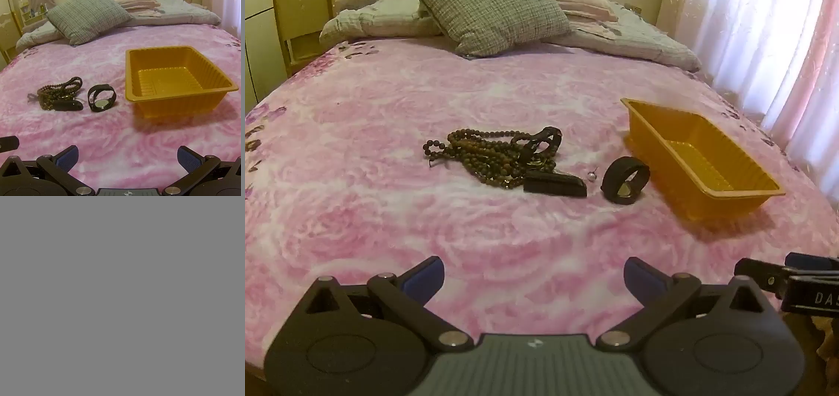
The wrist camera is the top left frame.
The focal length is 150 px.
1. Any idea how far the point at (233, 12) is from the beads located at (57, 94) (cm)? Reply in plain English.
A string stretched from the point at (233, 12) to the beads located at (57, 94) would measure 183.7 cm.
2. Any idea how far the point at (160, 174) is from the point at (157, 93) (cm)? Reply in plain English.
A string stretched from the point at (160, 174) to the point at (157, 93) would measure 20.5 cm.
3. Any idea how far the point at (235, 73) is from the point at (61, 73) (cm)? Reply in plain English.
A string stretched from the point at (235, 73) to the point at (61, 73) would measure 59.2 cm.
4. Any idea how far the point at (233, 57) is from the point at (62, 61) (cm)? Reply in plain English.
A string stretched from the point at (233, 57) to the point at (62, 61) would measure 71.3 cm.
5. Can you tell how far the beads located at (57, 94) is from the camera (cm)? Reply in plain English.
The range from the camera to the beads located at (57, 94) is 38.4 cm.
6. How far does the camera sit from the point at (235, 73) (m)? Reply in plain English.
In this image, the depth of the point at (235, 73) is roughly 0.368 m.
